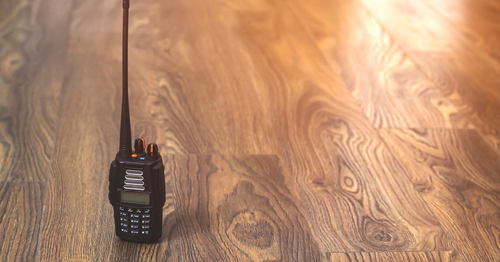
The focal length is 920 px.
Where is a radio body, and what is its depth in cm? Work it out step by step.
Pixel: (138, 196)
Edge pixels: (136, 150), (139, 241)
Size in pixels = √((139 - 136)² + (241 - 150)²) = 91 px
True size ≈ 11.3 cm
Depth = focal length × true size / size in pixels = 920 × 11.3 / 91 = 114.2 cm
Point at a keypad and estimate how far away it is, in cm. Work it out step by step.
Pixel: (135, 220)
Edge pixels: (120, 216), (150, 224)
Size in pixels = √((150 - 120)² + (224 - 216)²) = 31 px
True size ≈ 3.9 cm
Depth = focal length × true size / size in pixels = 920 × 3.9 / 31 = 115.7 cm
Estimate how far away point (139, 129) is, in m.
1.51
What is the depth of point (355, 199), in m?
1.35
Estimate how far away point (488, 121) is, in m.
1.64
